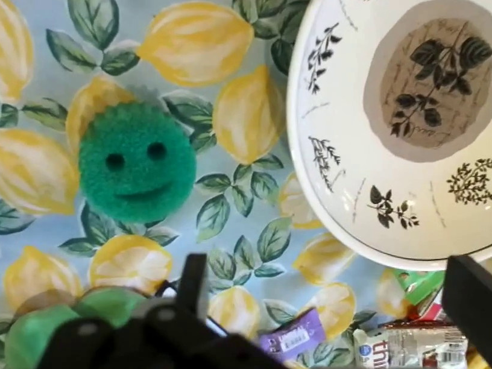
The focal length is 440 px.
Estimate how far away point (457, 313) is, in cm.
15.2
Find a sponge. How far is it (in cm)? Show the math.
Pixel: (137, 162)
Edge pixels: (80, 135), (190, 190)
Apparent span = √((190 − 80)² + (190 − 135)²) = 123 px
Actual span ≈ 9.6 cm
Depth = focal length × actual span ÷ apparent span = 440 × 9.6 ÷ 123 = 34.3 cm
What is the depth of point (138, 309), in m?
0.427
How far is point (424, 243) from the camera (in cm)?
44.1
